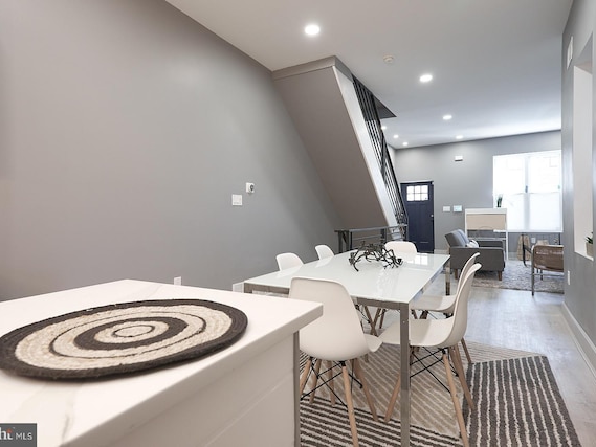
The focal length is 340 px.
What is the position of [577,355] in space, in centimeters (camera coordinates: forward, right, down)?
(263, 216, 102)

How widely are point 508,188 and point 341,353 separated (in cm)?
842

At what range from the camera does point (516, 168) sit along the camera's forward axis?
26.9ft

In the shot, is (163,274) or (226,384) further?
(163,274)

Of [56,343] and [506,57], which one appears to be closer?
[56,343]

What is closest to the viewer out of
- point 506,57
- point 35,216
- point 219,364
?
point 219,364

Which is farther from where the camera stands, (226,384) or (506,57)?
(506,57)

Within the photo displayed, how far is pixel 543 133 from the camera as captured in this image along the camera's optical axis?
7.86 metres

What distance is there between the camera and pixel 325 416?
1891 mm

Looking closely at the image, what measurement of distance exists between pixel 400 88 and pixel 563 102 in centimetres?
204

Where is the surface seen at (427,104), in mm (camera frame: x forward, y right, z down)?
(5712, 2171, -1994)

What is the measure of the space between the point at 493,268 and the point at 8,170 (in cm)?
588

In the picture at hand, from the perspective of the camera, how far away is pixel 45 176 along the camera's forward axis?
221cm

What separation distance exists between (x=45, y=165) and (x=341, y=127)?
10.7ft

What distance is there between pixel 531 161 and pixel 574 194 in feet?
19.5

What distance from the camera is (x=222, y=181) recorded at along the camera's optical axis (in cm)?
361

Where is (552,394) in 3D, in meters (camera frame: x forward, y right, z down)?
(2.08, 1.55, 1.04)

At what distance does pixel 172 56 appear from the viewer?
3086mm

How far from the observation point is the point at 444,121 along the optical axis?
6.83 metres

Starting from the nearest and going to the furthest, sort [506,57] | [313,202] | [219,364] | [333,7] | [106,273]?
1. [219,364]
2. [106,273]
3. [333,7]
4. [506,57]
5. [313,202]

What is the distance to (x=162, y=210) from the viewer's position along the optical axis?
2.97 metres

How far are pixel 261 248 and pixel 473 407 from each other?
108 inches

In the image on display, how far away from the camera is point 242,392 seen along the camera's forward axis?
1.95 feet
